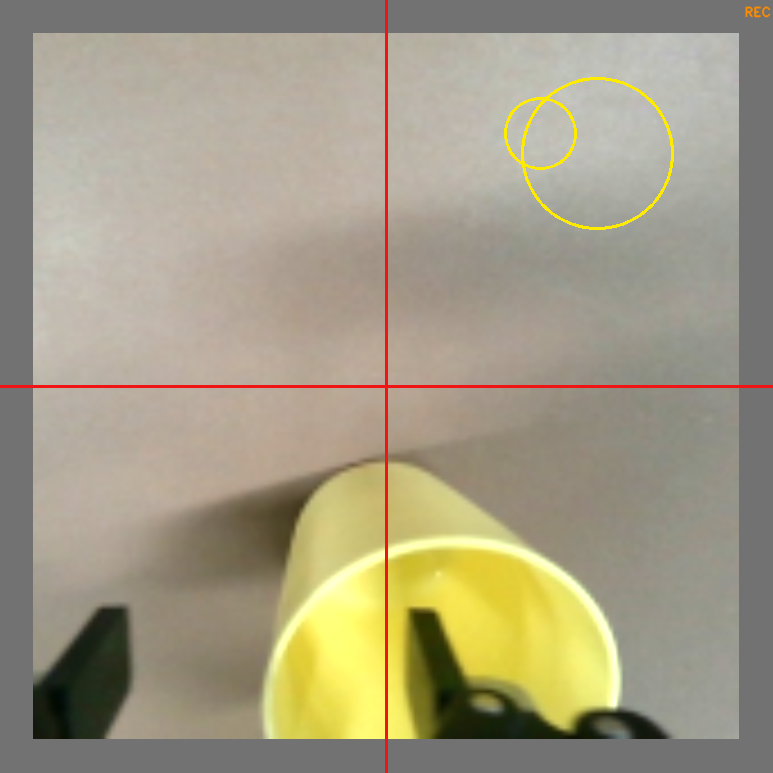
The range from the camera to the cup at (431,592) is 22 centimeters.
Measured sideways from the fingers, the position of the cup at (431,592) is 5 centimeters right.
